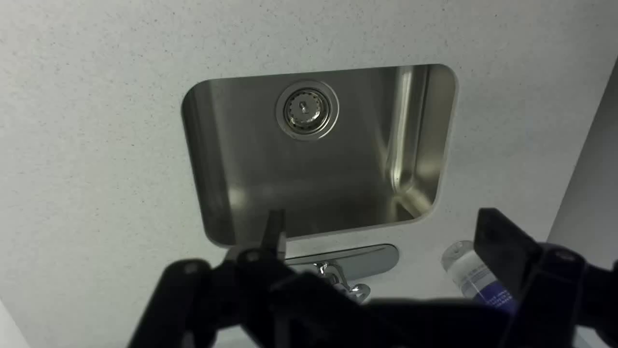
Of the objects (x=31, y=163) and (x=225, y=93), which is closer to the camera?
(x=31, y=163)

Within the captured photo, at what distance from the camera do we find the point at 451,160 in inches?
21.83

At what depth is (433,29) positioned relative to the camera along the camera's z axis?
0.45 m

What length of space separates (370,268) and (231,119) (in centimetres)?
35.5

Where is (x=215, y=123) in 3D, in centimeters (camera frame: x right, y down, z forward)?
(-16.2, -8.8, 60.5)

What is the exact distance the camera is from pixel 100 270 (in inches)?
20.57

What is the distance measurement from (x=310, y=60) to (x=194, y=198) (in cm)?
24.7

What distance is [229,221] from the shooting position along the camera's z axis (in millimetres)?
639

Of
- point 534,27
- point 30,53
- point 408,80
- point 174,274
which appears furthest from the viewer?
point 408,80

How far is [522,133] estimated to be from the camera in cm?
55.3

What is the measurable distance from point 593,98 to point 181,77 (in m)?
0.60

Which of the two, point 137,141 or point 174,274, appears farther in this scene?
point 137,141

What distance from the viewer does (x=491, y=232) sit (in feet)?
0.48

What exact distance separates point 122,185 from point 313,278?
44.3cm

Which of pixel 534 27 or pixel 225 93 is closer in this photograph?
pixel 534 27

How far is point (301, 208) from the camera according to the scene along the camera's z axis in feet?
2.26

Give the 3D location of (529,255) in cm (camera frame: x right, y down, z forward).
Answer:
(7.7, 2.8, 12.4)

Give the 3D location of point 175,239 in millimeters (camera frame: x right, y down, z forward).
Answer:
(-199, 96, 525)

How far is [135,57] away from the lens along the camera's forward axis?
1.296ft

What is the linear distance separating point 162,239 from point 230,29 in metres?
0.31

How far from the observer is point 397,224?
598 mm

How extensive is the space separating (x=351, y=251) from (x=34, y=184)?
460 mm

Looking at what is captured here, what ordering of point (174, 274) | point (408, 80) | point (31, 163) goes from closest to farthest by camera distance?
point (174, 274) → point (31, 163) → point (408, 80)
